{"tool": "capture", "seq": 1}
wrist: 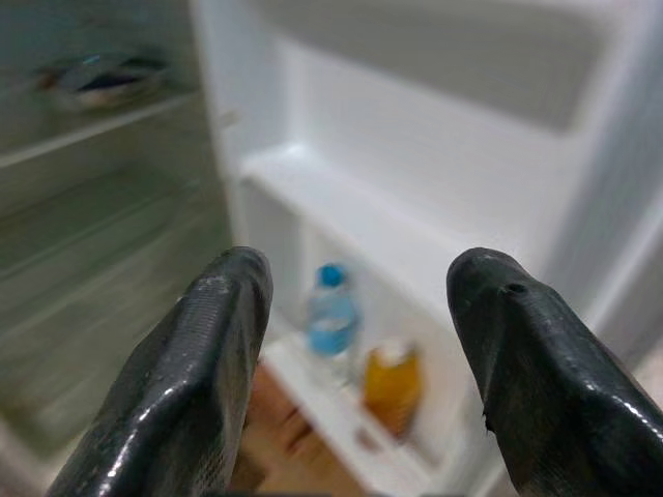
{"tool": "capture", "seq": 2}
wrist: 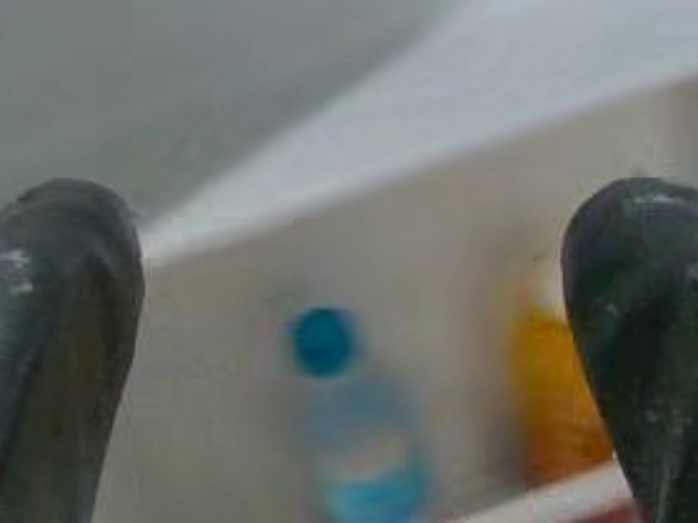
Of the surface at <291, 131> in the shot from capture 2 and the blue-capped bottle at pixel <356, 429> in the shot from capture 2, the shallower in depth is the surface at <291, 131> in the shot from capture 2.
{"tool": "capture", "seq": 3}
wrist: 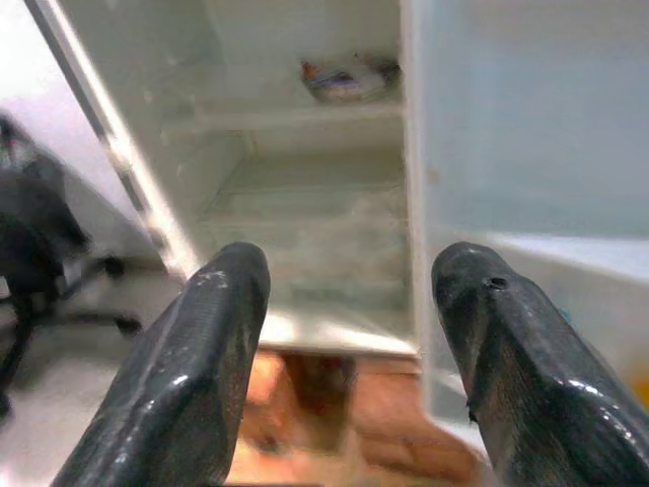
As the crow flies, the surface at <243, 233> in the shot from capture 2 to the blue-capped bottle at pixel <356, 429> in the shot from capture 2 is 6.8 in.
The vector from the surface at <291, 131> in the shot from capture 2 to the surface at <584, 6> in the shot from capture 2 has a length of 4.6 in.
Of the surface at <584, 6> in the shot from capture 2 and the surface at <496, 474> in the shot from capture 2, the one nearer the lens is the surface at <584, 6> in the shot from capture 2.
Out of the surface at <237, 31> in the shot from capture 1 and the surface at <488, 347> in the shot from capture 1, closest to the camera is the surface at <488, 347> in the shot from capture 1.
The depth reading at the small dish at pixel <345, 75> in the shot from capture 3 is 22.3 in.
